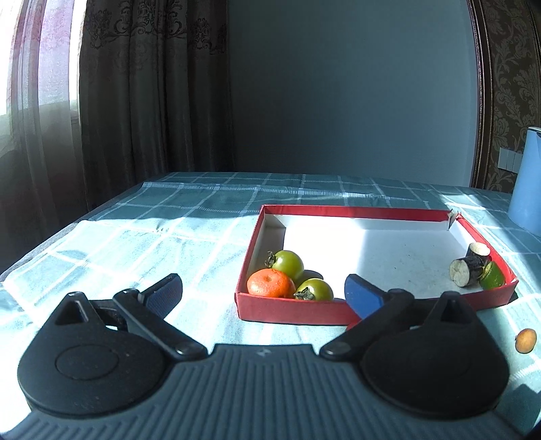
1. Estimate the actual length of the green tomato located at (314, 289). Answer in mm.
29 mm
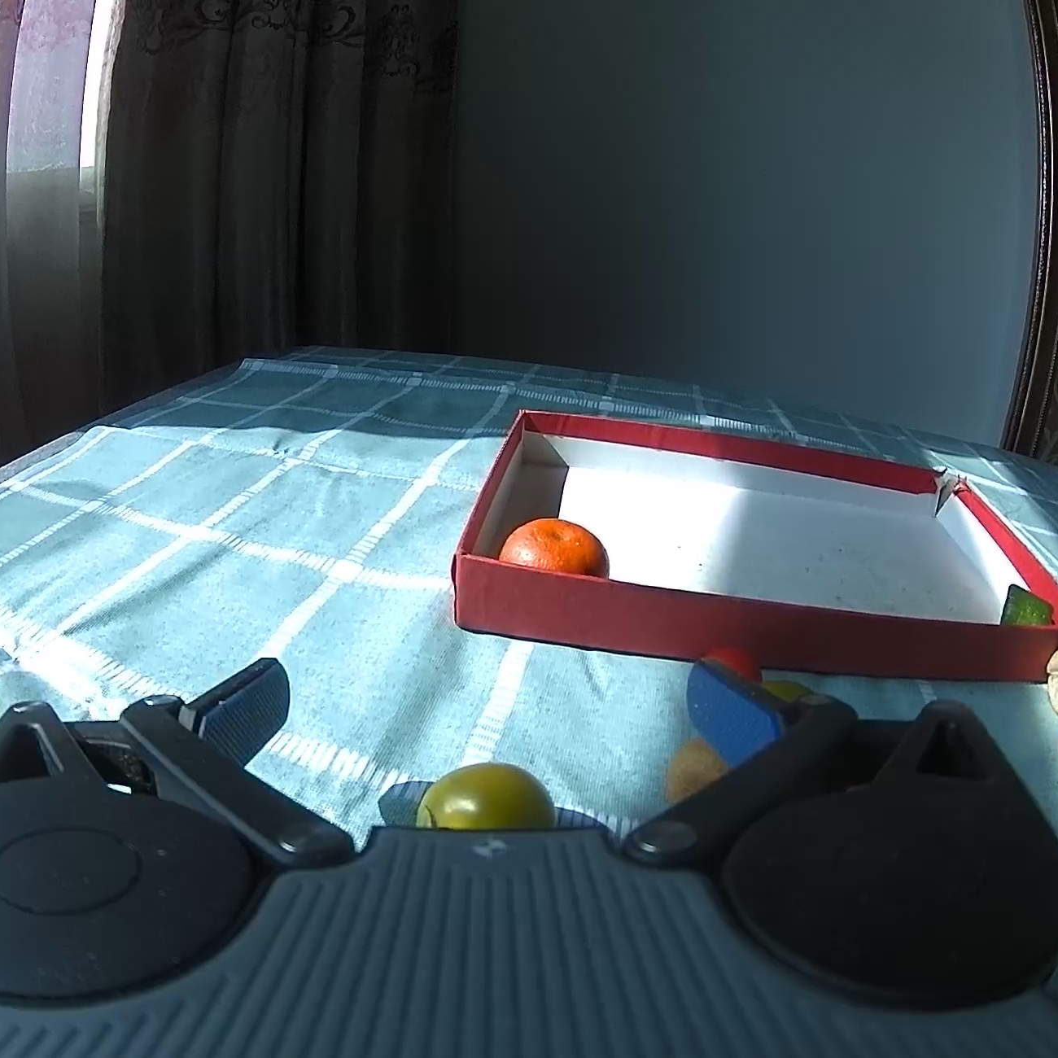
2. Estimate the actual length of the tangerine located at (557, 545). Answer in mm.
39 mm
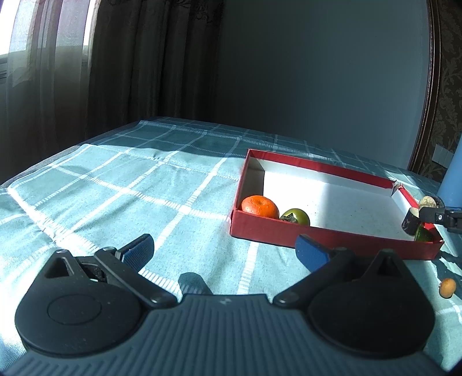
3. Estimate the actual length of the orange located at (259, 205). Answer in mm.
38 mm
